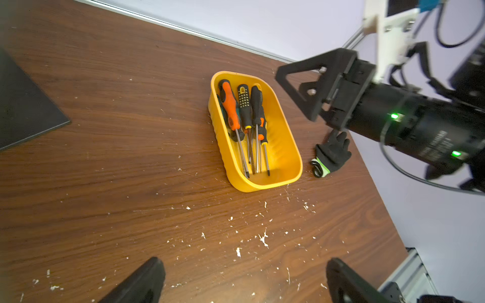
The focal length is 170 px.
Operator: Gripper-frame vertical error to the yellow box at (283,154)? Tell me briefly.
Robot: It's 74 millimeters down.
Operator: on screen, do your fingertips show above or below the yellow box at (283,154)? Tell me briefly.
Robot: In the picture, the fingertips are below the yellow box at (283,154).
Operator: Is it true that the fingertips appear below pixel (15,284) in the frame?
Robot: No.
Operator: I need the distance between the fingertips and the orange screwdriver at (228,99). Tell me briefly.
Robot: Close to 313 millimeters.
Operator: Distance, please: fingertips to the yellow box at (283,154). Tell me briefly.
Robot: Approximately 326 millimeters.
